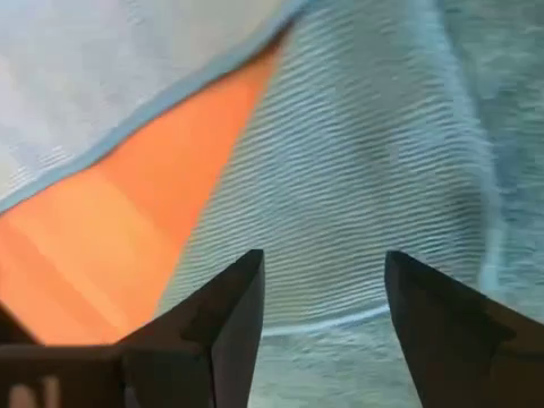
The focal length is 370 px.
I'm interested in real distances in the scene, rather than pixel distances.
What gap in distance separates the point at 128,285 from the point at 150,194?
0.206 feet

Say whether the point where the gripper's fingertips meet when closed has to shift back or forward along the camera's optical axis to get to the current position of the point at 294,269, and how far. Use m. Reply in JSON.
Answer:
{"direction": "forward", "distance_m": 0.033}

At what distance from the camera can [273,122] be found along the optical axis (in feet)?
0.389

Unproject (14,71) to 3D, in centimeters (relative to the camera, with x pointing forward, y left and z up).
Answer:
(16.4, 11.0, 5.7)

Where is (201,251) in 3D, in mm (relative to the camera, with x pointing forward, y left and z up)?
(159, 30, -20)

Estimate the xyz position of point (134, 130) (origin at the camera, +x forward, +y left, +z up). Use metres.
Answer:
(0.148, 0.054, 0.029)

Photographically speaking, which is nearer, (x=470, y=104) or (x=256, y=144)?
(x=470, y=104)

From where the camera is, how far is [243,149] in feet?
0.418

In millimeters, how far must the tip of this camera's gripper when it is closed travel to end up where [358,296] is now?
32

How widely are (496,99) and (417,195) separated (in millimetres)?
33

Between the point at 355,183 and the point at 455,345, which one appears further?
the point at 355,183

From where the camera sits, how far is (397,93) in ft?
0.324

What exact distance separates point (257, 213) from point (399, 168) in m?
0.055

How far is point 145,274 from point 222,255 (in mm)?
55

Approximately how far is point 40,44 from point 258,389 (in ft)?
0.593

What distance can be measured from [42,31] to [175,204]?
0.273 feet

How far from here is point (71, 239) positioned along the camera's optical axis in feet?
0.660

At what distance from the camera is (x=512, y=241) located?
0.101m

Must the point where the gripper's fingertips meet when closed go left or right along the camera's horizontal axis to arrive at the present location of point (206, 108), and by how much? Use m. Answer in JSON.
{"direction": "left", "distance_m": 0.041}

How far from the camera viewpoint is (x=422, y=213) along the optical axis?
0.109 meters

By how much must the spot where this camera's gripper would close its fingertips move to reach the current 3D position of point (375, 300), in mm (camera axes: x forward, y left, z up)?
(22, -19, -16)

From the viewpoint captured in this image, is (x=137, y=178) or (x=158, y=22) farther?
(x=137, y=178)

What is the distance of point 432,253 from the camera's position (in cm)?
11.3

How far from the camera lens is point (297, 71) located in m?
0.108

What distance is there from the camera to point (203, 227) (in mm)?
152

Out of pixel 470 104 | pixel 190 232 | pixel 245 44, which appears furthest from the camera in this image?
pixel 190 232

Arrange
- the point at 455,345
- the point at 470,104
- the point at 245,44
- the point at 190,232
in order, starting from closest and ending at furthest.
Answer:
the point at 455,345, the point at 470,104, the point at 245,44, the point at 190,232
